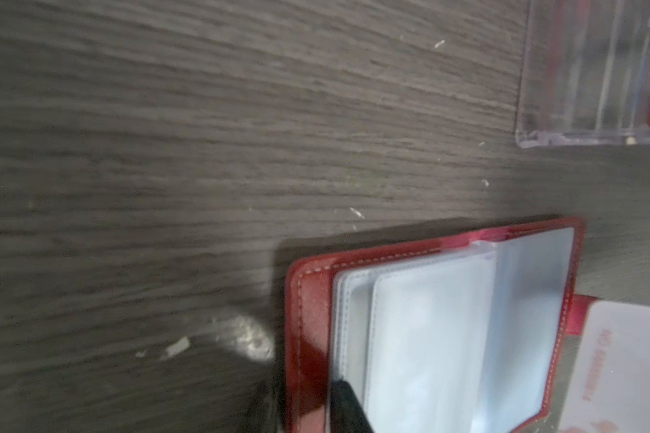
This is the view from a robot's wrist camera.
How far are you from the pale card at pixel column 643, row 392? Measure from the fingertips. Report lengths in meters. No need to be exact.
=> 0.12
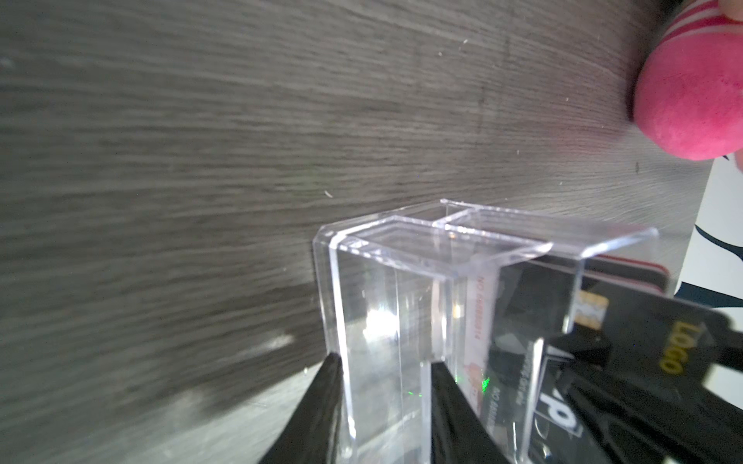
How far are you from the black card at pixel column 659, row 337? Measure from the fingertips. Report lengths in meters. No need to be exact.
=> 0.08
